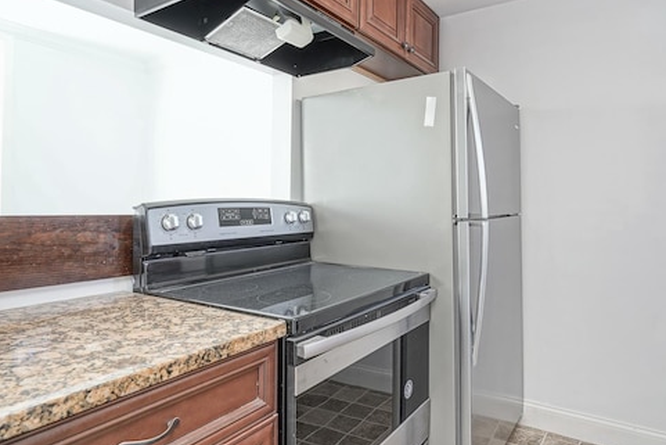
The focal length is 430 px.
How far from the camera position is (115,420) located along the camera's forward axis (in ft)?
2.47

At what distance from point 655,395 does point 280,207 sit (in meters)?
1.95

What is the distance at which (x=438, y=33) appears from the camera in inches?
98.5

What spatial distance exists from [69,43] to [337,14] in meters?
0.93

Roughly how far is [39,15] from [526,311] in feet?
7.90

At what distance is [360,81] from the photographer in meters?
2.35

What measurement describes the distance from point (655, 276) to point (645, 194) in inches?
15.3

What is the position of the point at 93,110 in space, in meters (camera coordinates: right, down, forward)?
(-0.86, -0.41, 1.62)

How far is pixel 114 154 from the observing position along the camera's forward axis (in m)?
1.69

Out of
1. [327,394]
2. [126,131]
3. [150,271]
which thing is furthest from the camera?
[126,131]

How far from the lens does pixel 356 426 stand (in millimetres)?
1270

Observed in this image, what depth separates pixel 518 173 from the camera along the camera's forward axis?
2.21 m

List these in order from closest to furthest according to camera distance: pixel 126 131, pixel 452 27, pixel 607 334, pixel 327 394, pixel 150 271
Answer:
1. pixel 327 394
2. pixel 150 271
3. pixel 126 131
4. pixel 607 334
5. pixel 452 27

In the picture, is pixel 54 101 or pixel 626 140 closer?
pixel 54 101

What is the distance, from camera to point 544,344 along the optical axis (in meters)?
2.22

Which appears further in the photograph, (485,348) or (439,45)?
(439,45)

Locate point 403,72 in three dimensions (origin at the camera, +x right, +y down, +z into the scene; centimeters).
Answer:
(41, -86, 239)

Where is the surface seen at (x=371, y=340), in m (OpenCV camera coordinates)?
(0.12, 0.34, 1.29)

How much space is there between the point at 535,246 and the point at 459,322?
0.91 meters

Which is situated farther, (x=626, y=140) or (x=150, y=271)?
(x=626, y=140)

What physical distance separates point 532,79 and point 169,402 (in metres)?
2.24

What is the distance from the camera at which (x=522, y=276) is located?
227 cm

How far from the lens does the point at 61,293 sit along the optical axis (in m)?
1.31
